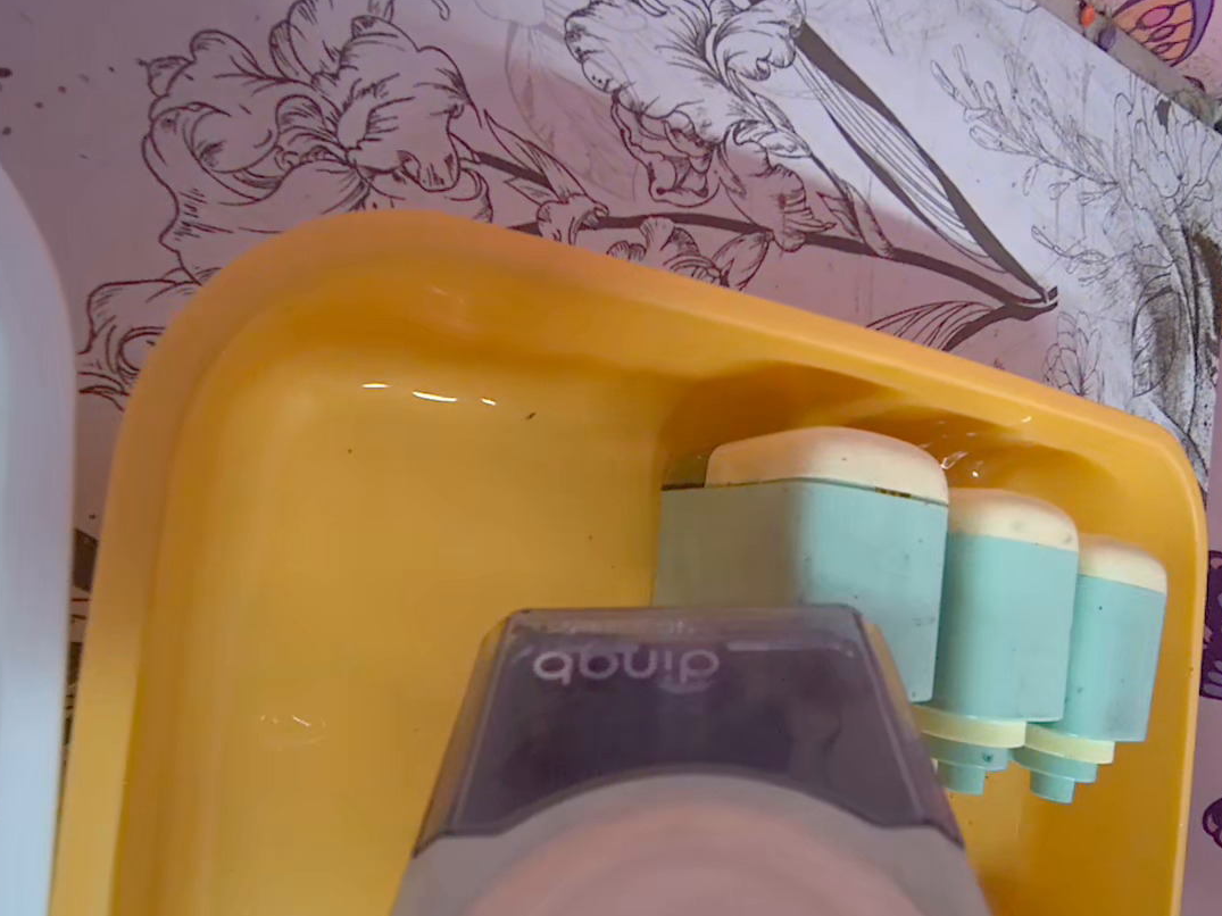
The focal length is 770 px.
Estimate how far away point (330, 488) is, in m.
0.19
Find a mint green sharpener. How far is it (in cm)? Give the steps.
Pixel: (1120, 601)
Edge pixels: (1061, 801), (1142, 551)
Size in pixels = √((1142 - 1061)² + (801 - 551)²) = 263 px
Actual size ≈ 8.1 cm
Depth = focal length · actual size / size in pixels = 770 · 8.1 / 263 = 23.7 cm
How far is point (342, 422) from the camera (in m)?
0.19
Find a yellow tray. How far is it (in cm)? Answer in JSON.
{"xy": [423, 402], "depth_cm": 20.3}
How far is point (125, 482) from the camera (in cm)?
12.0
